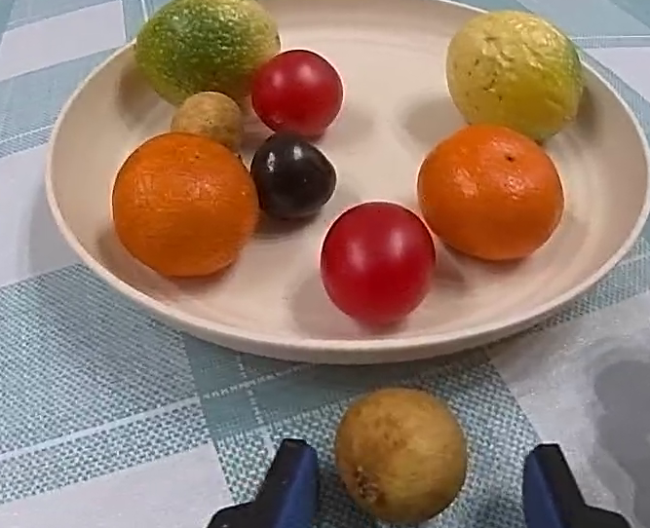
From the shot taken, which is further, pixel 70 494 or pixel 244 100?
pixel 244 100

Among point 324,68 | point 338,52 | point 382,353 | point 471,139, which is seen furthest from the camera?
point 338,52

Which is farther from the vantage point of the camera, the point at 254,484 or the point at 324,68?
the point at 324,68

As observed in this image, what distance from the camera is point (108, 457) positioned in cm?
16.5

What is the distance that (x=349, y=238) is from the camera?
17.7cm

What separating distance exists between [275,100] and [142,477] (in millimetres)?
153

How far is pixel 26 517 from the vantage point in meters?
0.150

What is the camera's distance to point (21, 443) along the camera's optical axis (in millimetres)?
167

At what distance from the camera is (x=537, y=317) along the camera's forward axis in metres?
0.157

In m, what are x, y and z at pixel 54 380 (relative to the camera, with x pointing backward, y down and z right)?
(-0.183, 0.037, -0.091)

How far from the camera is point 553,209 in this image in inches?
7.47

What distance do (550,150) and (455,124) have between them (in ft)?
0.150

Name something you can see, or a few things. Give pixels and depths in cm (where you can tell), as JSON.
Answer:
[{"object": "small brown fruit", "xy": [402, 467], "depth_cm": 13.1}, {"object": "cream plate", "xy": [592, 275]}]

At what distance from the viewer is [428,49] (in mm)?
312

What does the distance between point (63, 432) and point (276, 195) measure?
0.107 m

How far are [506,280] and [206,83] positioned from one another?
149 mm

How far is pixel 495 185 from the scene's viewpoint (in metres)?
0.187

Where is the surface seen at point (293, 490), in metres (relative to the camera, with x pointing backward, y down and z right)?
(-0.106, 0.042, -0.007)
